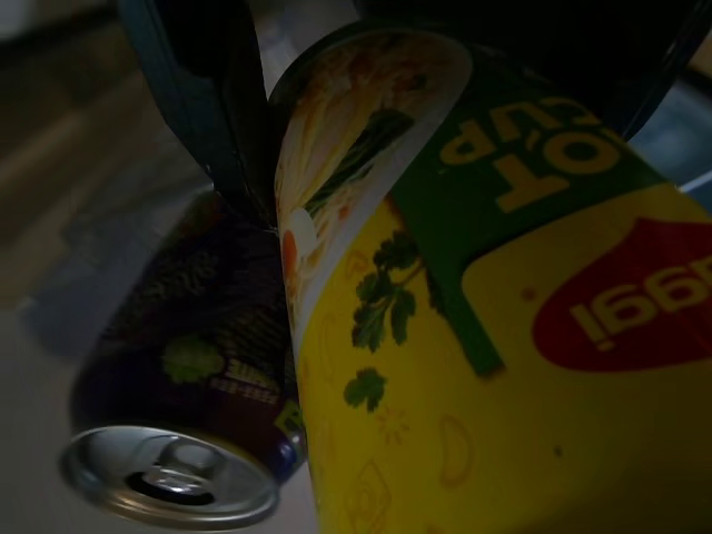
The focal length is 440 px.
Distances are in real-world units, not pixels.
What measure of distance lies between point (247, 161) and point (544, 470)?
0.198 ft

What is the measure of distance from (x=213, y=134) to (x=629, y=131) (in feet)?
0.223

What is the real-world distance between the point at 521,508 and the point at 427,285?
0.089ft

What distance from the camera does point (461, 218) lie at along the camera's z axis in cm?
5.7

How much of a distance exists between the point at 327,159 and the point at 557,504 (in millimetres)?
51

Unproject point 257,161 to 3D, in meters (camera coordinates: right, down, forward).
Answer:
(-0.017, -0.020, 0.077)

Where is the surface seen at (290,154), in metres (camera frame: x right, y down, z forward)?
(-0.011, -0.020, 0.074)

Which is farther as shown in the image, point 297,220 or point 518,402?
point 297,220

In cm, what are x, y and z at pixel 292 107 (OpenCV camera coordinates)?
(-1.1, -3.0, 7.8)

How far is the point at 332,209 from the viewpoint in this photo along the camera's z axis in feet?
0.202

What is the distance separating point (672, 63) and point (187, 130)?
0.072 metres

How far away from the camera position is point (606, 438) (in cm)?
4.3

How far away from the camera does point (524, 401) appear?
0.048 meters

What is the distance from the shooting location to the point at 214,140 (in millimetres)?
68

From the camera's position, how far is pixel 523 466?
4.5 centimetres

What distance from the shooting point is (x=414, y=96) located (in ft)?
0.201

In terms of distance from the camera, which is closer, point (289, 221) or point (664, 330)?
point (664, 330)

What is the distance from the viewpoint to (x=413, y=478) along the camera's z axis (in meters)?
0.053

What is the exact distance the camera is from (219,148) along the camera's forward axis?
69mm

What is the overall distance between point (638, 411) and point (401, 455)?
2.7cm
